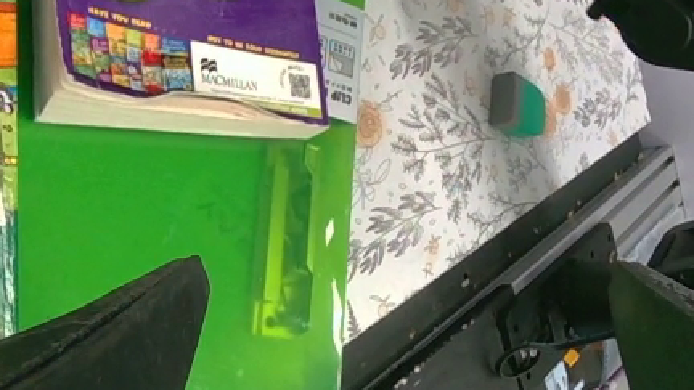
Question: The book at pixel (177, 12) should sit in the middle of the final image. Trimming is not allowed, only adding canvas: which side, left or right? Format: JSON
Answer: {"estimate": "left"}

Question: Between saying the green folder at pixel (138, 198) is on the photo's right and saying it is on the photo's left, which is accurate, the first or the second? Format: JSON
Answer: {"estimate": "the second"}

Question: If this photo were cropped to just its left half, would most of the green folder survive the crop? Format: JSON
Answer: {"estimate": "yes"}

